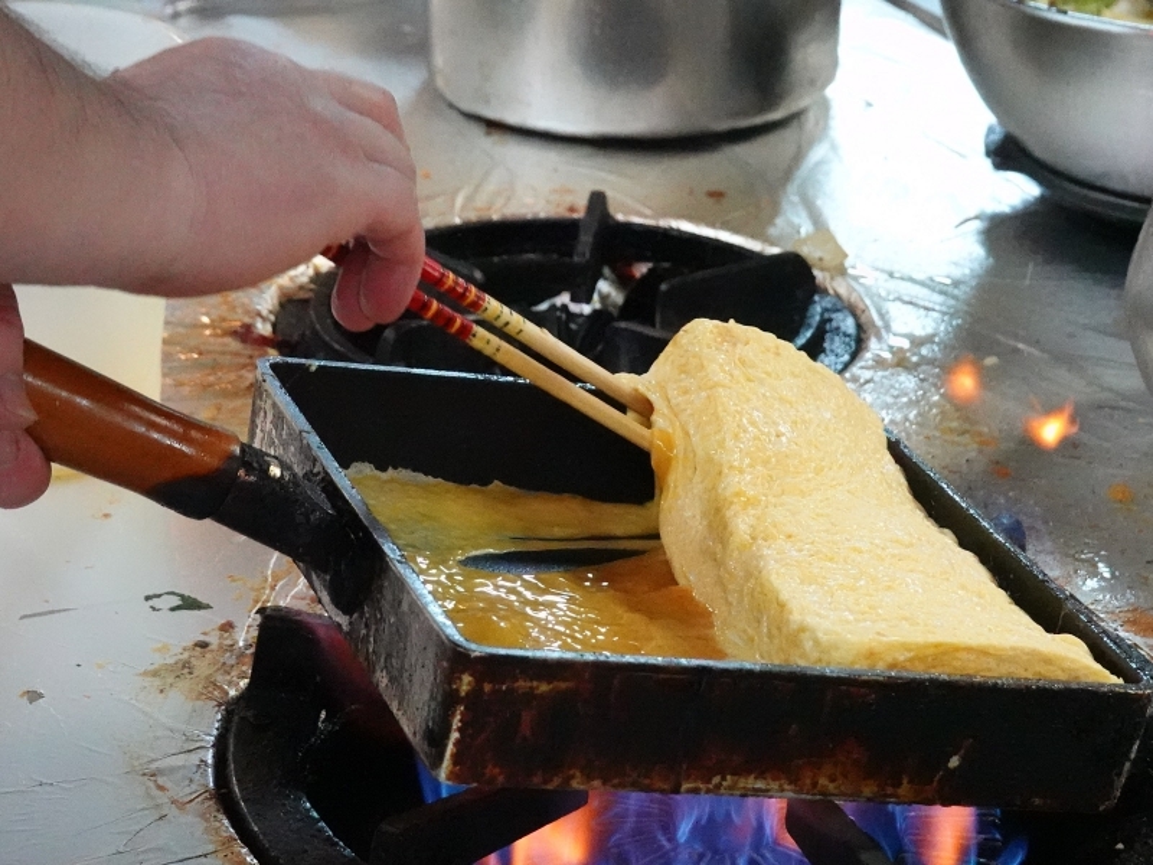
Prompt: What is the distance between the camera and the pair of wooden chopsticks, in inches? Return JSON.
Response: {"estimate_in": 28.0}

Prompt: What is the distance between the camera and the rolled omelette, in inches? Return JSON.
Response: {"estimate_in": 26.6}

Prompt: What is the distance between the camera and the pan's wooden handle near [189, 467], in inches? Return JSON.
Response: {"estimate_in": 23.8}

Prompt: What is the distance between the camera and the spot at [639, 447], in inches? Return JSON.
Response: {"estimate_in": 29.7}

Prompt: What is the distance between the camera and the cast iron burner grate near [591, 296], in inches? Return JSON.
Response: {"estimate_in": 40.0}

Prompt: What is the distance between the camera and the spot at [39, 557], in inches? Return JSON.
Response: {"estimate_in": 30.7}

Prompt: What is the distance between the pair of wooden chopsticks near [522, 358] and the cast iron burner grate near [591, 296], measured point to point, in inches? Return JSON.
Response: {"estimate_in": 12.2}

